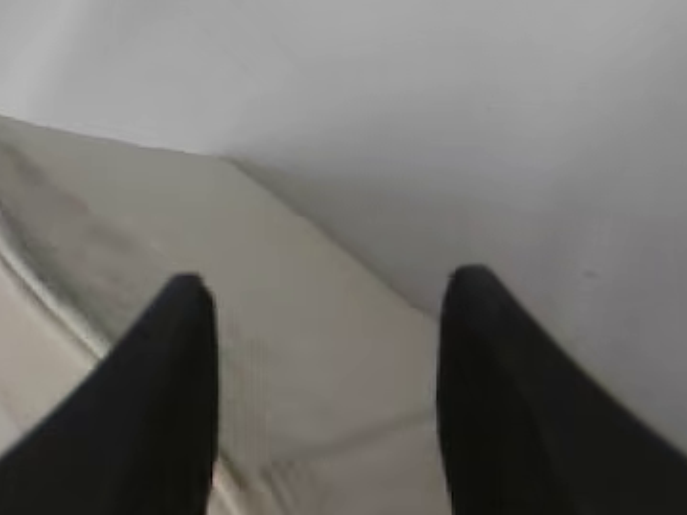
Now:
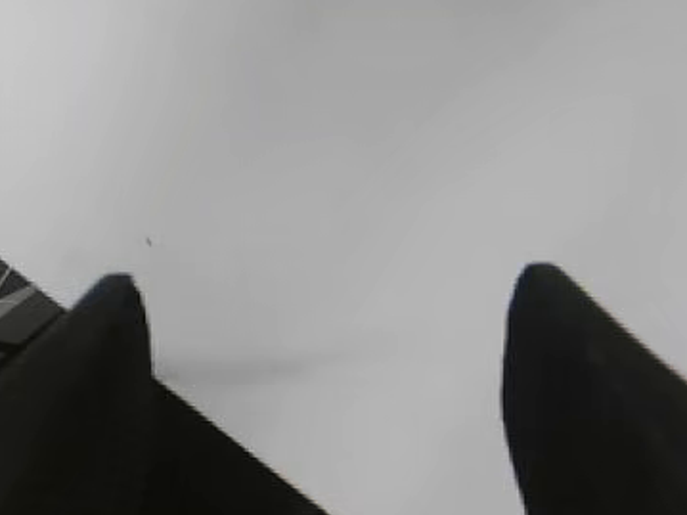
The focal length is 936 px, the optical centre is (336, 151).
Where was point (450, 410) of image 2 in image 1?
out of view
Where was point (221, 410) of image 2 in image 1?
out of view
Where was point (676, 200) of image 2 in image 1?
out of view
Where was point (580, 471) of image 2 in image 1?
on the gripper
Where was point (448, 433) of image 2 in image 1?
out of view
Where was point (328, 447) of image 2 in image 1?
out of view
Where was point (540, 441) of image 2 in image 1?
on the gripper
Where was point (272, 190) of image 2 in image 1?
out of view
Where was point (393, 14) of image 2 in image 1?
out of view
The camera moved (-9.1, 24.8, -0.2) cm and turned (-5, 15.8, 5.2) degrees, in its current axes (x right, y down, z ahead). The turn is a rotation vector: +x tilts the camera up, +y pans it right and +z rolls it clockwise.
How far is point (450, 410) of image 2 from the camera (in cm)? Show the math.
In image 1: out of view, so can't triangulate
Depth by eye ~ 26.9 cm
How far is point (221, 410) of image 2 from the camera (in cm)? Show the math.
In image 1: out of view, so can't triangulate
Depth by eye ~ 28.9 cm
